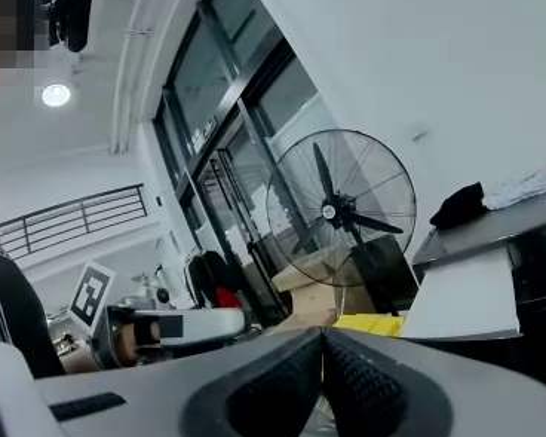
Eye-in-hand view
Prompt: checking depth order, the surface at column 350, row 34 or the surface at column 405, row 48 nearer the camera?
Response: surface at column 405, row 48

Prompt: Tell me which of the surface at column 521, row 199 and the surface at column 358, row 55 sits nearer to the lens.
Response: surface at column 521, row 199

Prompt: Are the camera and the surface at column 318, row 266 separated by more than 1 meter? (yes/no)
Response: yes

